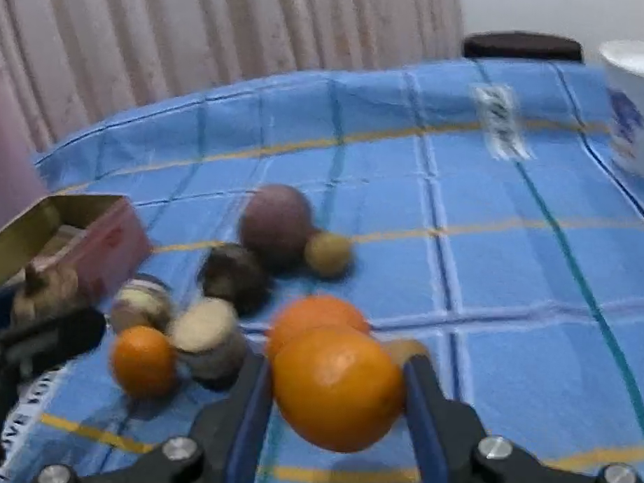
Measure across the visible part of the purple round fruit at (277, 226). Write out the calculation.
True size ≈ 4.0 cm
Endpoints: (243, 212), (307, 239)
Size in pixels = √((307 − 243)² + (239 − 212)²) = 69 px
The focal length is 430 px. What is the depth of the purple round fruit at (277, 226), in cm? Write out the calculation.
Depth = focal length × true size / size in pixels = 430 × 4.0 / 69 = 24.9 cm
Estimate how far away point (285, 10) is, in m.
1.353
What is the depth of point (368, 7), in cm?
170.8
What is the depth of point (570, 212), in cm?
25.3
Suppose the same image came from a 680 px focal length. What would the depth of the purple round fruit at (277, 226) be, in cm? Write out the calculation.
Depth = focal length × true size / size in pixels = 680 × 4.0 / 69 = 39.4 cm
